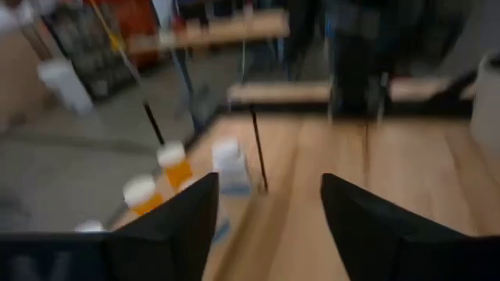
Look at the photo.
Q1. As the camera sees it, are both 'the gripper isn't right of the white cap @ (139, 188)' and 'the white cap @ (139, 188) isn't left of the gripper' true?
1: no 2: yes
A1. 1

Q2. Measuring how far the white cap @ (139, 188) is from the white bottle @ (228, 157), with the tape's end hooked on the white cap @ (139, 188), which way does the tape run across the photo: right or left?
1: left 2: right
A2. 2

